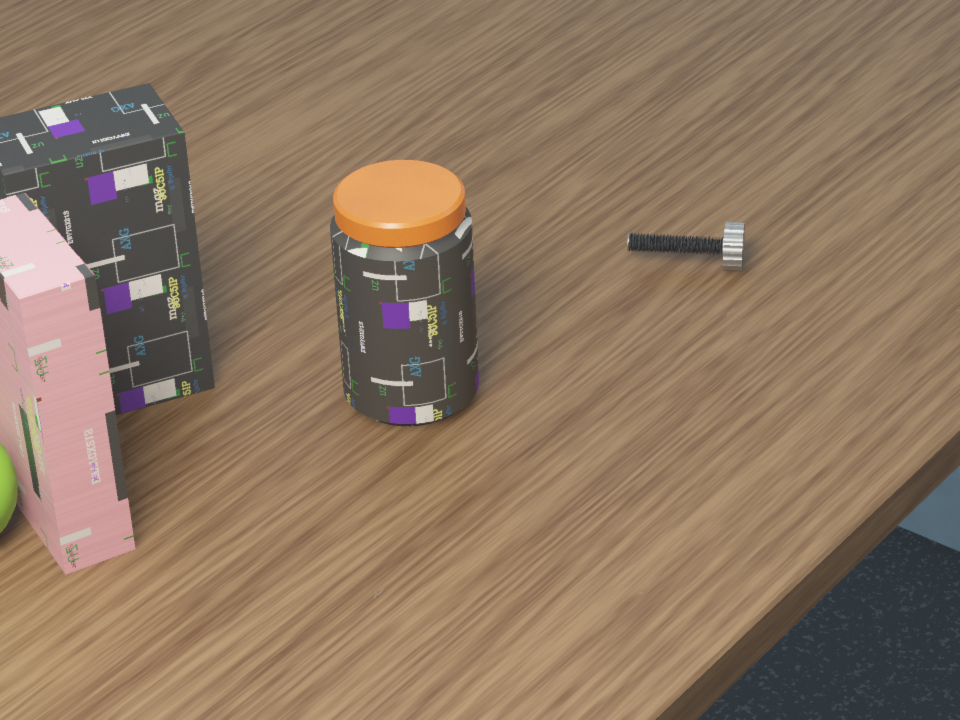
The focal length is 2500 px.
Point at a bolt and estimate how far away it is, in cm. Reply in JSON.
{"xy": [697, 244], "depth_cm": 147.8}
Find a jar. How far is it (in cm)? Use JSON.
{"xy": [405, 292], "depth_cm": 130.9}
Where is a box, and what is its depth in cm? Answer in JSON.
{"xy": [58, 394], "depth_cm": 121.2}
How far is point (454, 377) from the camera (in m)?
1.352
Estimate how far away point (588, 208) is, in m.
1.548
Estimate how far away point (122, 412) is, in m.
1.384
